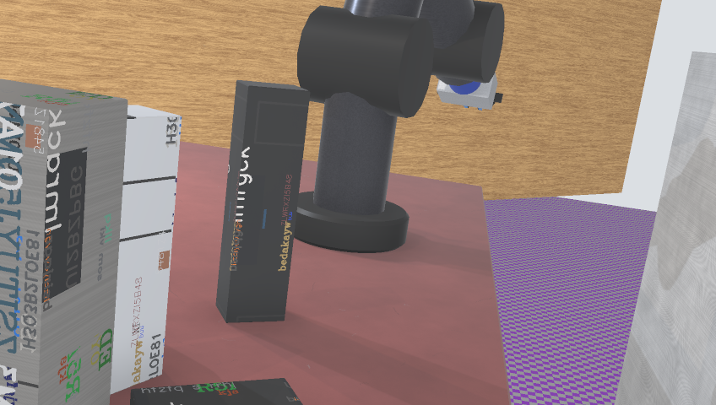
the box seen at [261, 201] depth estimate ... 59.1 centimetres.
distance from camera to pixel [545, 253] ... 353.6 centimetres.
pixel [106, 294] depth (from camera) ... 38.3 centimetres.
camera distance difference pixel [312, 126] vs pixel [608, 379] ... 137.9 centimetres.
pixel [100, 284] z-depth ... 37.6 centimetres.
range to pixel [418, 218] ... 101.4 centimetres.
